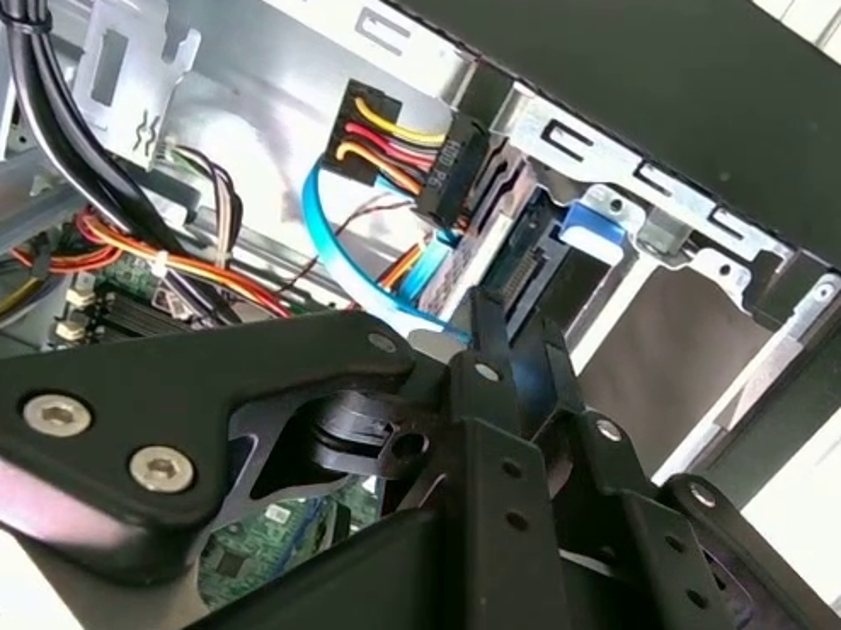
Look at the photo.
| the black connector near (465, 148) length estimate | 2.3 centimeters |
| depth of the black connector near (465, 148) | 14.5 centimeters |
